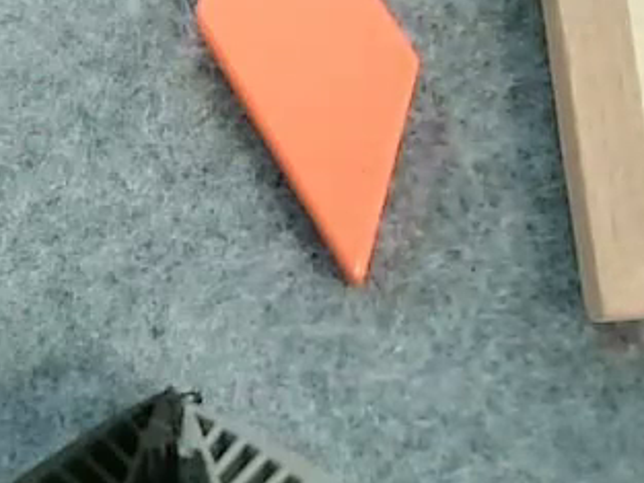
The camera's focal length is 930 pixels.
(1) What distance is the orange parallelogram at (311, 77) from the camera at?
Solution: 137 millimeters
(2) How far does the spot at pixel (91, 249) lie from the point of view of this shot?
Solution: 144 millimeters
(3) What distance is the spot at pixel (23, 407) from the camera at?
Solution: 139 millimeters
(4) So how far away from us is the spot at pixel (13, 340) in this picture?
Solution: 141 millimeters
(5) Is the distance from the camera to the spot at pixel (173, 418) greater than the distance to the spot at pixel (241, 210)?
Solution: nope
(6) Report the depth value at the spot at pixel (591, 323).
Solution: 137 millimeters
(7) Depth to the spot at pixel (293, 138), please.
Solution: 135 millimeters
